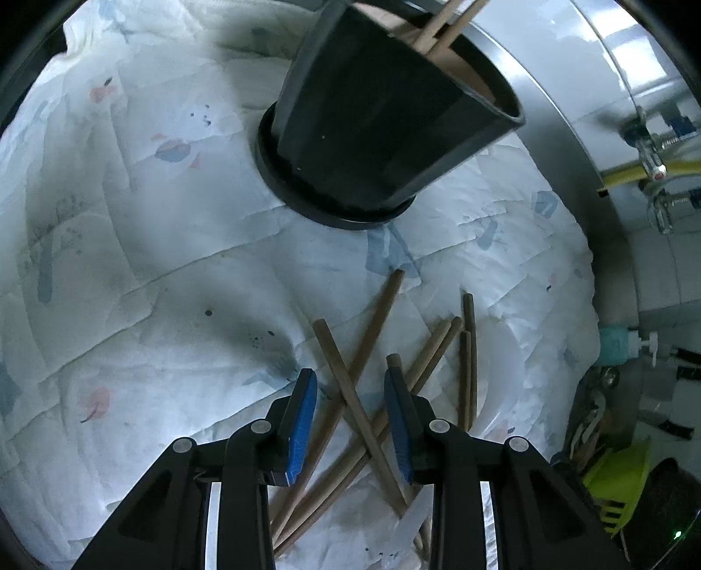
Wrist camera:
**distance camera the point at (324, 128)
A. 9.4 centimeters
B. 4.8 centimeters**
A.

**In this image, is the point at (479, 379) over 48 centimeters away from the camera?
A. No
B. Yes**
A.

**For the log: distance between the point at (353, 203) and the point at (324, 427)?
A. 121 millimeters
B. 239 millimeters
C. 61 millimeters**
A.

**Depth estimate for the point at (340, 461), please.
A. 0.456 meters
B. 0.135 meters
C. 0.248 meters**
B.

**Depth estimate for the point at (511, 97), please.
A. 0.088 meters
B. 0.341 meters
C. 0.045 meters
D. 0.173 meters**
A.

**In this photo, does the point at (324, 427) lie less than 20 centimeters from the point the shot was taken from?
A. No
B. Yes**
B.

